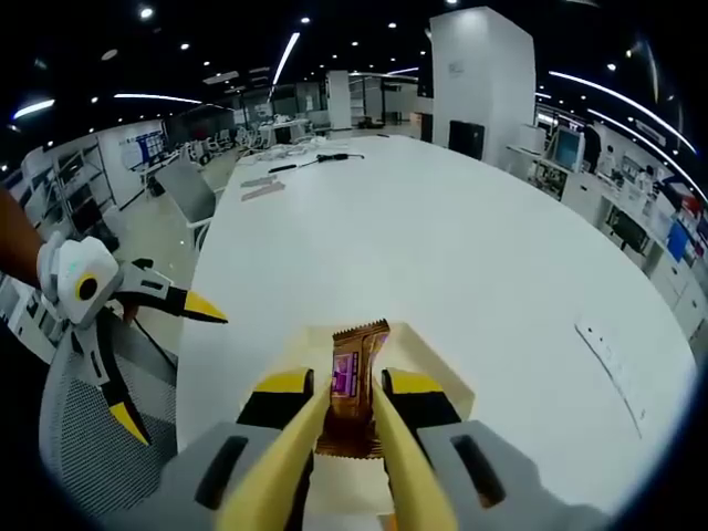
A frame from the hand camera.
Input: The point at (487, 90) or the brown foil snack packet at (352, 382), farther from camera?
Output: I'd go with the point at (487, 90).
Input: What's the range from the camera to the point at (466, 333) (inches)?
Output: About 10.5 in.
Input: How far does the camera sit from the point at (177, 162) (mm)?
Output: It's roughly 1081 mm from the lens.
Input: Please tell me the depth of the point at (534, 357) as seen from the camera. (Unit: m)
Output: Maybe 0.219 m.
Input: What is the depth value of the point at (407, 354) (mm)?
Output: The camera is 240 mm from the point at (407, 354).
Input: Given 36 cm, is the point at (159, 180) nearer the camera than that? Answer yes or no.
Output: No.
